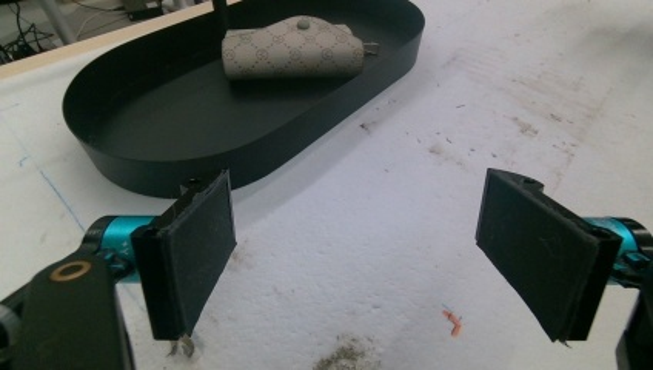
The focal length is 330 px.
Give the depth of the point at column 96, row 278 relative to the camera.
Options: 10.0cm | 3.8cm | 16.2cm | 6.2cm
6.2cm
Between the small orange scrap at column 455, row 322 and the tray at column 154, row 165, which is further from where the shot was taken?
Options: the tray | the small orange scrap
the tray
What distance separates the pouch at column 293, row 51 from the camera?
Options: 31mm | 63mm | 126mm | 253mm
253mm
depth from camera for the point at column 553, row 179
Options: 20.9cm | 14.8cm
20.9cm
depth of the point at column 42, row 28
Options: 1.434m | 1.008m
1.434m
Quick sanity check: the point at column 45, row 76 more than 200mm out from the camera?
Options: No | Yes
Yes
